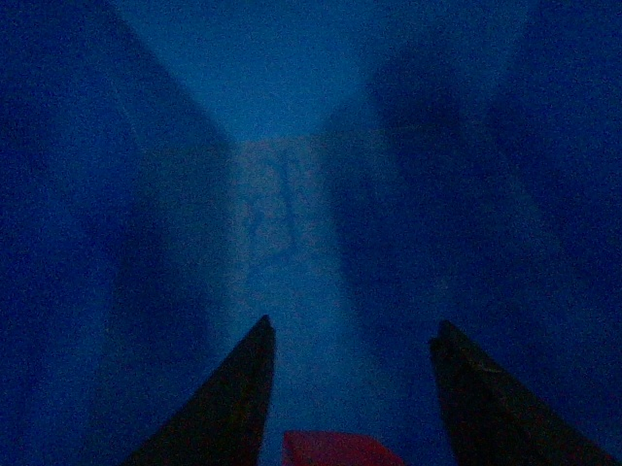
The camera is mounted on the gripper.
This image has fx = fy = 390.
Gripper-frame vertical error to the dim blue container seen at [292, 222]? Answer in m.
0.060 m down
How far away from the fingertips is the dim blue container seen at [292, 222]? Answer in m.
0.189 m
